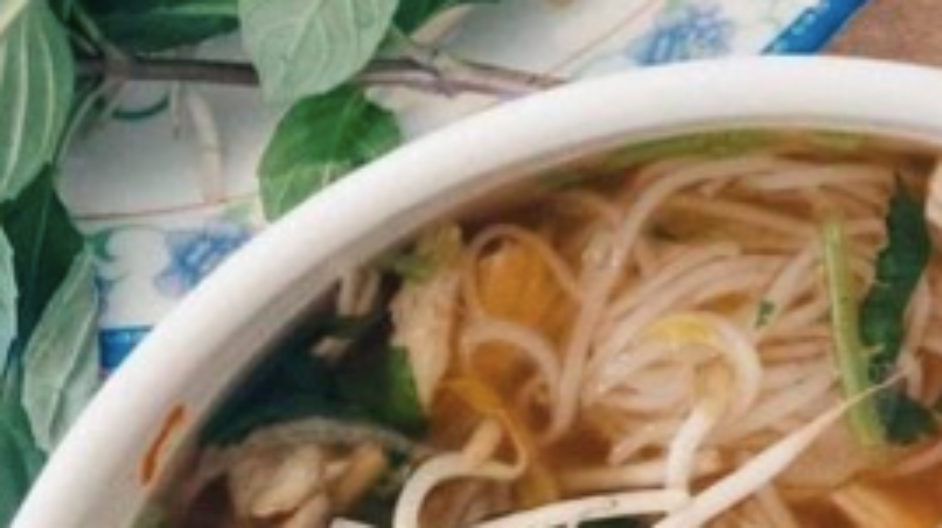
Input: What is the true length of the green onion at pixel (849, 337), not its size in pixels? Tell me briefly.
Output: The length of the green onion at pixel (849, 337) is about 3.0 cm.
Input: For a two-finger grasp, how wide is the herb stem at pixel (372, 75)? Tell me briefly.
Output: The herb stem at pixel (372, 75) measures 0.4 cm across.
